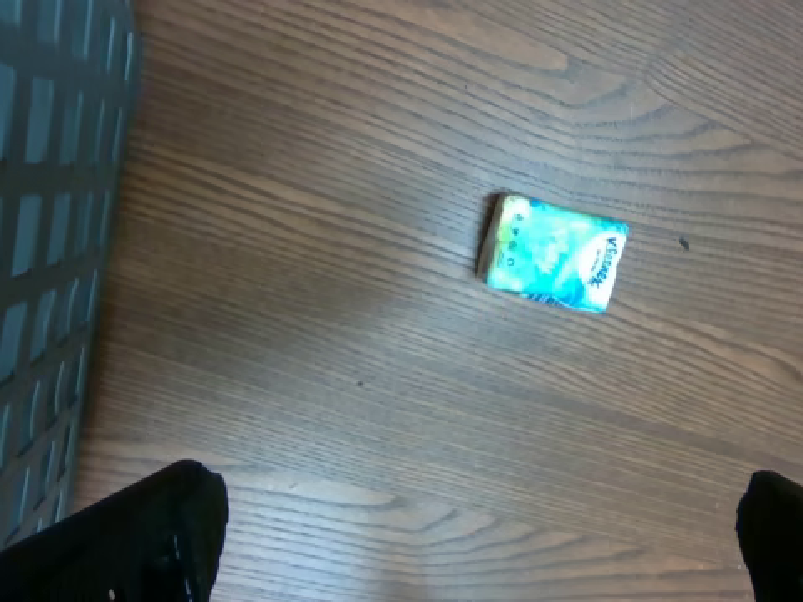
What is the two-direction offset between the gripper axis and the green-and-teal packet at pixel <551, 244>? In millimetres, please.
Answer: right: 40 mm / down: 31 mm
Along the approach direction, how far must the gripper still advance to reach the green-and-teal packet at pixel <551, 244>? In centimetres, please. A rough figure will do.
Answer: 21 cm
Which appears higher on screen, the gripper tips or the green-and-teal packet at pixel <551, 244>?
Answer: the green-and-teal packet at pixel <551, 244>
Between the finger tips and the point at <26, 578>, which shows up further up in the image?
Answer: the finger tips
